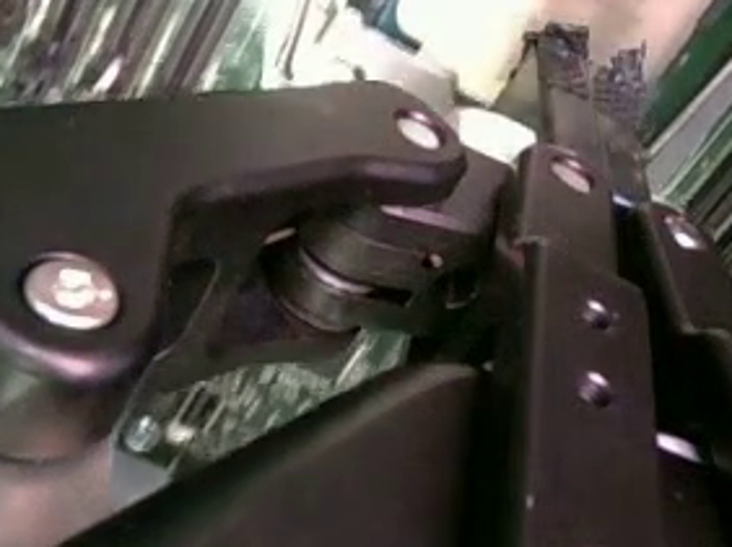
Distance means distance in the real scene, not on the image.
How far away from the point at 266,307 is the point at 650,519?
51 millimetres

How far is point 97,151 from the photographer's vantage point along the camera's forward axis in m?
0.087

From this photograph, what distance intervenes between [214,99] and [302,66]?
0.077 meters

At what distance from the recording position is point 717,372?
9.6 cm

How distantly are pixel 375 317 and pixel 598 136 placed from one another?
4.6 centimetres

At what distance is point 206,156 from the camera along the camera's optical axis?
0.305ft

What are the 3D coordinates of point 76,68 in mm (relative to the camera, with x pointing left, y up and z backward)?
(49, 35, -179)

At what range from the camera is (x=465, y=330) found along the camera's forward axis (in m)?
0.108

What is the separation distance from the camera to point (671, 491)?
88 millimetres

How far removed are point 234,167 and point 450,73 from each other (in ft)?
0.277

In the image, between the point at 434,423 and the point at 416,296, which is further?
the point at 416,296

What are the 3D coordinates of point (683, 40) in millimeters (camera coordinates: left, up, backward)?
(-52, 38, -162)

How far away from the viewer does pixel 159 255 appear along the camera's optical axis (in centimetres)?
8.0

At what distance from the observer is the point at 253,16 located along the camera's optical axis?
0.174m

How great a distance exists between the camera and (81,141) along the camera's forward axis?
0.087 meters

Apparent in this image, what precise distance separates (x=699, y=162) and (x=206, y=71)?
89 mm

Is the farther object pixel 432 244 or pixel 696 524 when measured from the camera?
pixel 432 244

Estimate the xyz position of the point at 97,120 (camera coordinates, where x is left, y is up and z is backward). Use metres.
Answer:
(0.023, 0.013, -0.091)

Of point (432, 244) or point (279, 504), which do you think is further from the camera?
point (432, 244)

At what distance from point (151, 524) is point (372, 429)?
19 mm

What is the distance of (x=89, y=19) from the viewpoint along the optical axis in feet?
0.573
